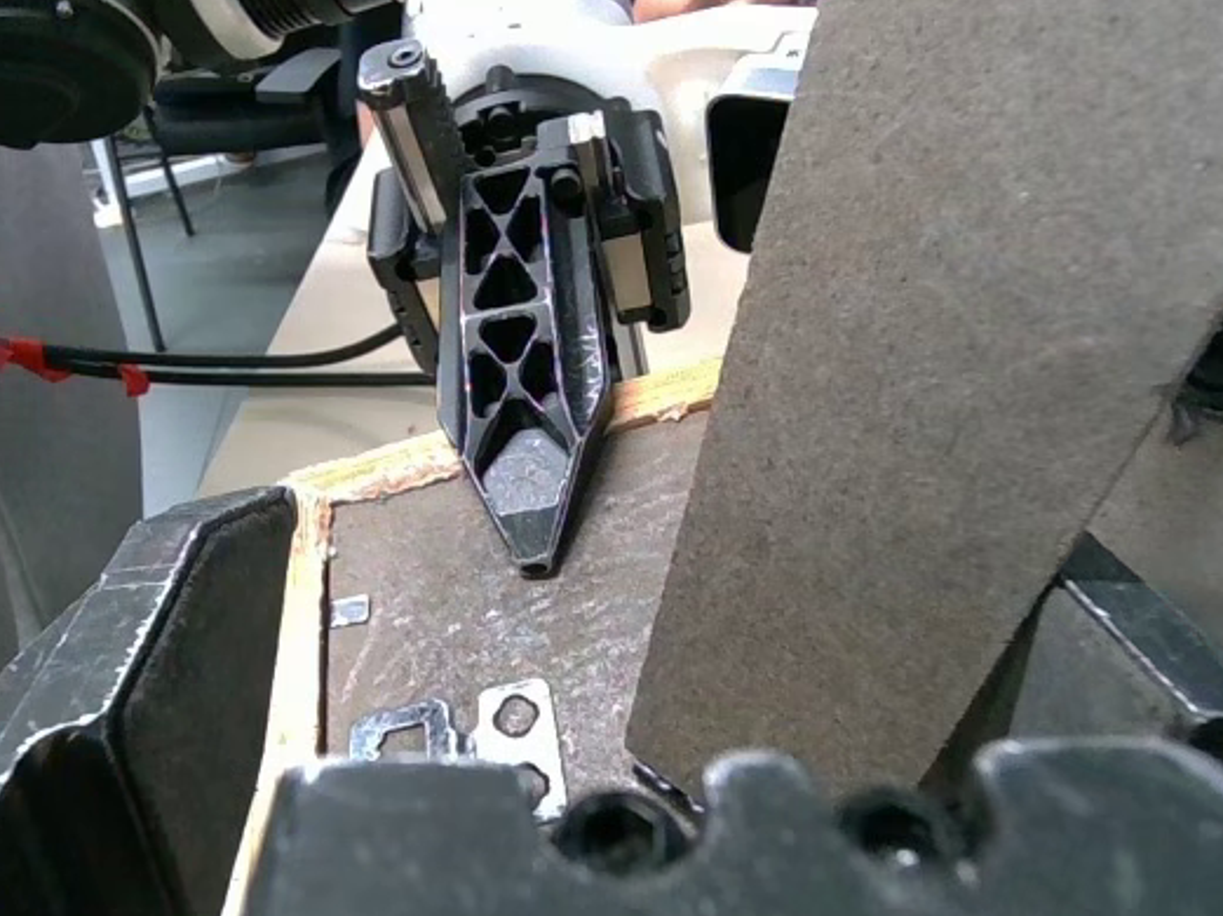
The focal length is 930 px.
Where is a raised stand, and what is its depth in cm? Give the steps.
Location: (954, 353)
Edge pixels: (746, 294), (1164, 403)
Span in pixels = sqrt((1164 - 746)**2 + (403 - 294)**2) = 432 px
Actual span ~ 3.2 cm
Distance from the camera = focal length * actual span / span in pixels = 930 * 3.2 / 432 = 6.9 cm
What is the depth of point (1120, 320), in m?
0.07
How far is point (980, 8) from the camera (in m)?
0.07
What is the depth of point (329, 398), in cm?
36.1
